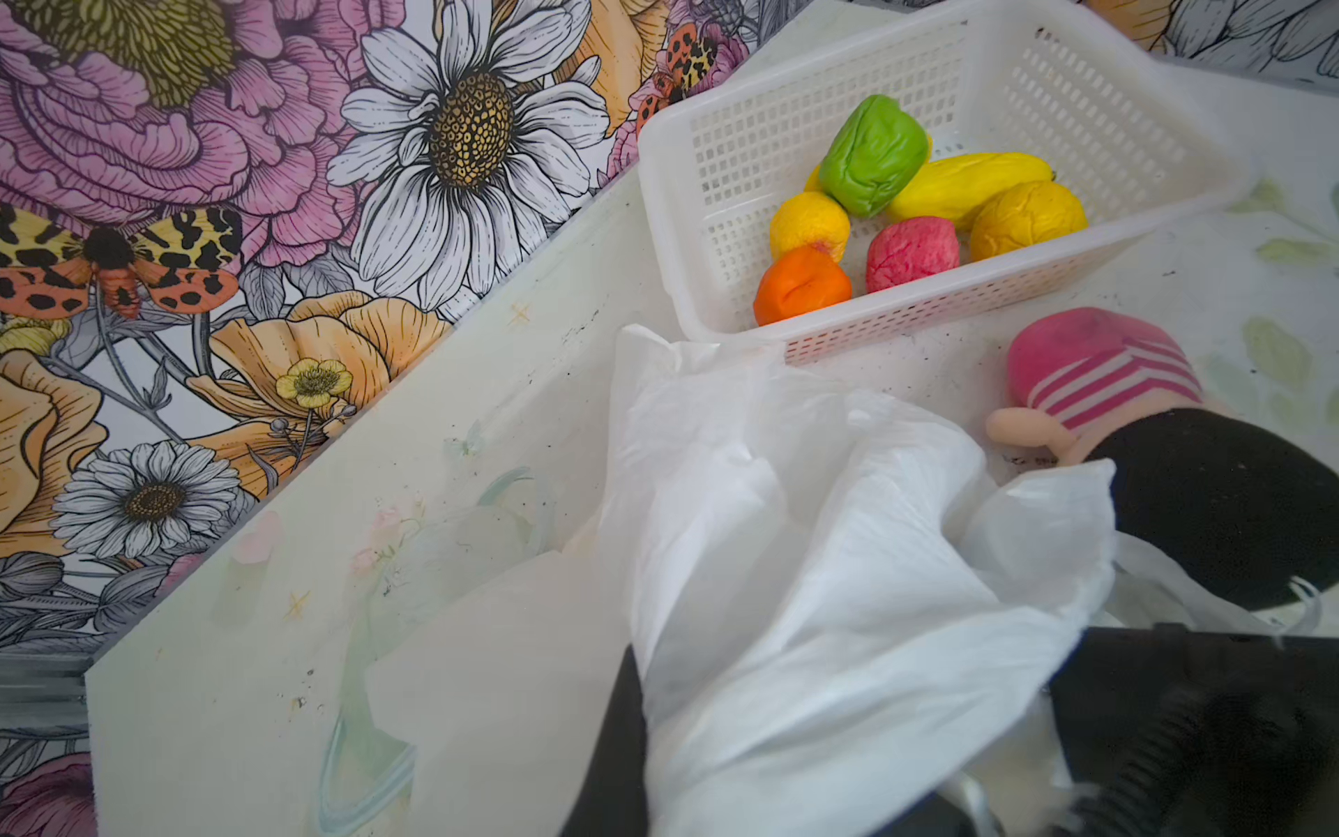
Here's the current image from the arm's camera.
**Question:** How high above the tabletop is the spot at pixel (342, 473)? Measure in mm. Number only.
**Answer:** 0

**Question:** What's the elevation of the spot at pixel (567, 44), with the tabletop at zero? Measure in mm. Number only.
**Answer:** 135

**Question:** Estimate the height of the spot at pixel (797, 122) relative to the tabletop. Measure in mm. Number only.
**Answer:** 65

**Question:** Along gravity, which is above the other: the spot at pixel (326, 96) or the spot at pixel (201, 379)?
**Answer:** spot at pixel (326, 96)

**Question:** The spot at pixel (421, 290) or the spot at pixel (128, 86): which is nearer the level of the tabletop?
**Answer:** spot at pixel (421, 290)

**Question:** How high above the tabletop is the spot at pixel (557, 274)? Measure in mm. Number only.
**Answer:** 0

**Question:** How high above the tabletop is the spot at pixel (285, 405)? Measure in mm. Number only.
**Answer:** 43

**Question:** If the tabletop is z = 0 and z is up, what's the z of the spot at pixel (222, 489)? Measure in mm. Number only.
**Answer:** 19

